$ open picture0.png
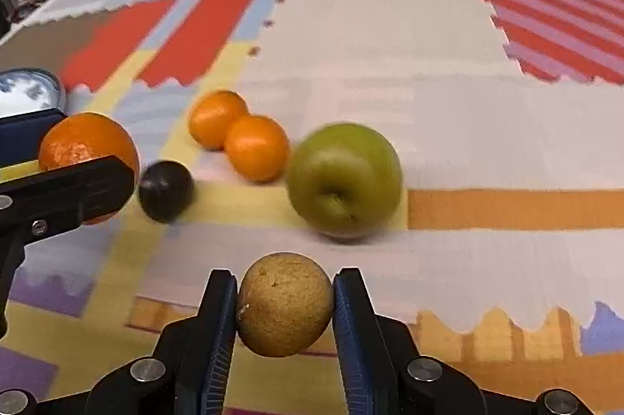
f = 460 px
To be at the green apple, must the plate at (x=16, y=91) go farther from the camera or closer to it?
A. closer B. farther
A.
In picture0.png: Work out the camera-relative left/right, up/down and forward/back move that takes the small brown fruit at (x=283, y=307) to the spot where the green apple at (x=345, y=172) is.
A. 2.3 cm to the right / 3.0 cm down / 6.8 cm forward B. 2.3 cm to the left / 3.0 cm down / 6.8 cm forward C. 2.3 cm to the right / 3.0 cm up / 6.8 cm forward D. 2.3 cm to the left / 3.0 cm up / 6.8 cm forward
C.
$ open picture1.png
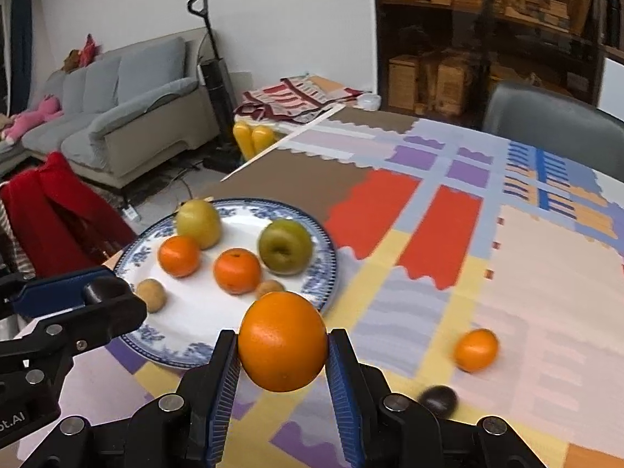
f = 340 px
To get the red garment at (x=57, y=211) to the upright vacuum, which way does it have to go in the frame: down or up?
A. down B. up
B.
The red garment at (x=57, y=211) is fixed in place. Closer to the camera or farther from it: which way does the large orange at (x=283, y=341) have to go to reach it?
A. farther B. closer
A.
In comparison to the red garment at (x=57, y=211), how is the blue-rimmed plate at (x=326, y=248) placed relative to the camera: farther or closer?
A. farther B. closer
B.
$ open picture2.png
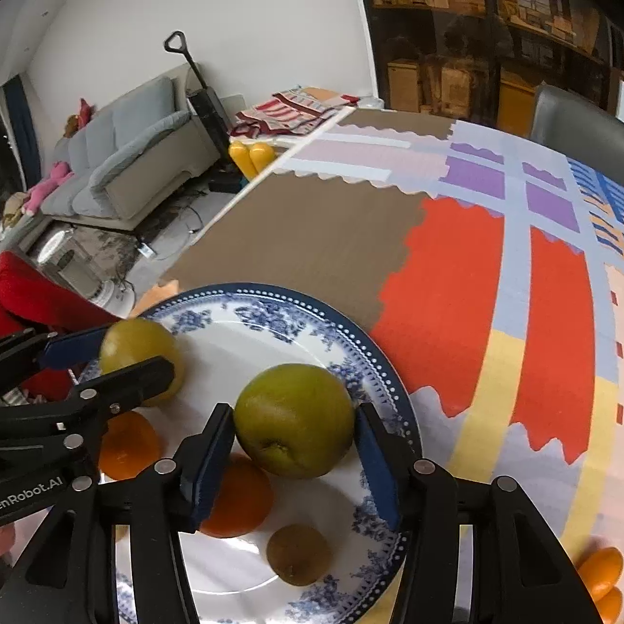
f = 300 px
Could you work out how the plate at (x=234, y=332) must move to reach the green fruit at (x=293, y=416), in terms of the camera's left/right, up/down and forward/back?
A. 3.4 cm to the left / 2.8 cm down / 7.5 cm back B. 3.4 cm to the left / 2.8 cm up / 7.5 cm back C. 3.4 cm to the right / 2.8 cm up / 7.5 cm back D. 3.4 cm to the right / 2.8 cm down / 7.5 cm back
D.
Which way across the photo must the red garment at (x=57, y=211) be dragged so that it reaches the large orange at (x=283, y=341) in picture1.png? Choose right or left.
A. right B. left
A.
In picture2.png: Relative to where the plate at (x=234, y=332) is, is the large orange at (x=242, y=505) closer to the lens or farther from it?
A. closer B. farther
A.
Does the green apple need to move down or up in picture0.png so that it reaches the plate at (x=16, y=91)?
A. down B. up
B.
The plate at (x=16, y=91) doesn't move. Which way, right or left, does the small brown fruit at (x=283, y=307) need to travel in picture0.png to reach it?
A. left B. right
A.
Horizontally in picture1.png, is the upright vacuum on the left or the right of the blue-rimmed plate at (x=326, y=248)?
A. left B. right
A.
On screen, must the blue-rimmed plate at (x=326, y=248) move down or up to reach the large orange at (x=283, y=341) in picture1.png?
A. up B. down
B.
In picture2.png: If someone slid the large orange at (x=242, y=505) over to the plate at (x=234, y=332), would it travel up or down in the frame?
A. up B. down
A.
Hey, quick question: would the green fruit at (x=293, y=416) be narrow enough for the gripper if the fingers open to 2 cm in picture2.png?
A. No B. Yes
A.
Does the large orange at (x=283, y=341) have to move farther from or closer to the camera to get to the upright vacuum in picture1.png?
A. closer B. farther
B.
